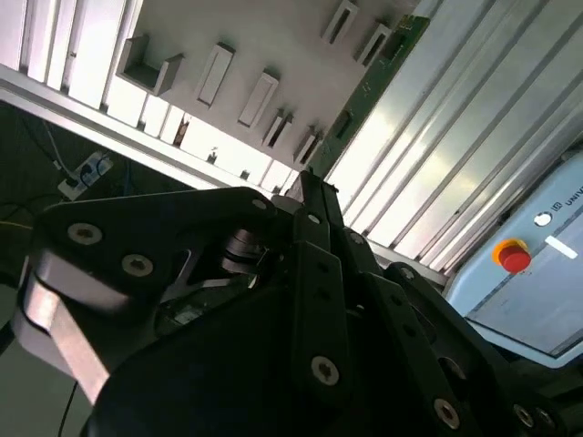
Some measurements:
> If I'm looking through this camera, how far away is the spot at pixel (80, 95)?
36.0 centimetres
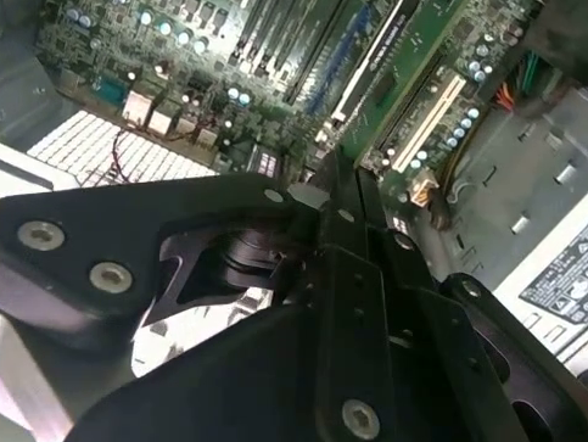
> If I'm looking through this camera, how far away is the spot at pixel (63, 147)?
30.5 centimetres
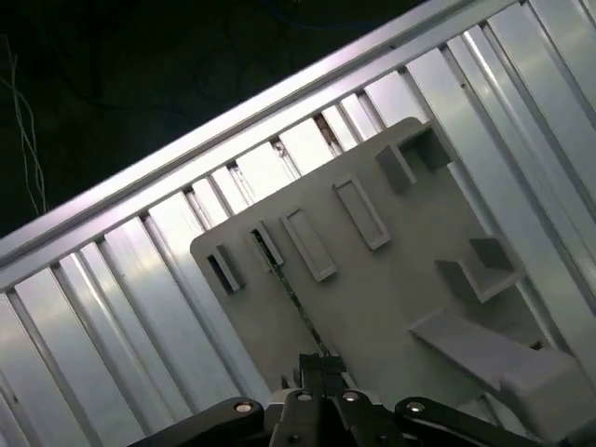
> If I'm looking through this camera, how far away is the spot at pixel (388, 420)?
10.1 centimetres
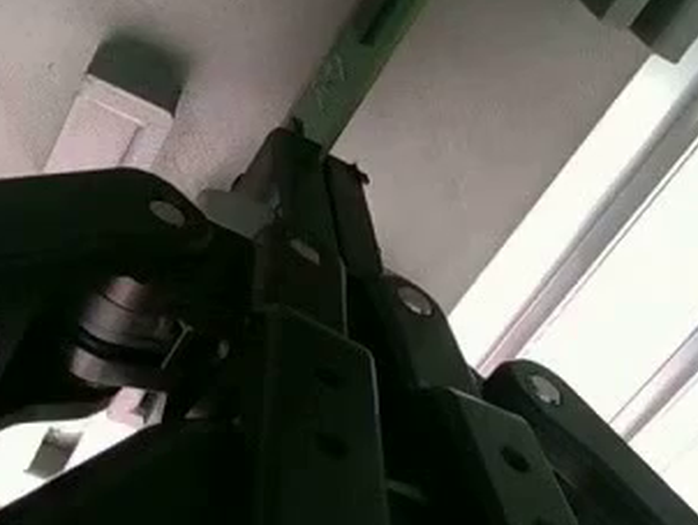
> If I'm looking through this camera, how far away is the spot at pixel (229, 361)?
10.4 centimetres
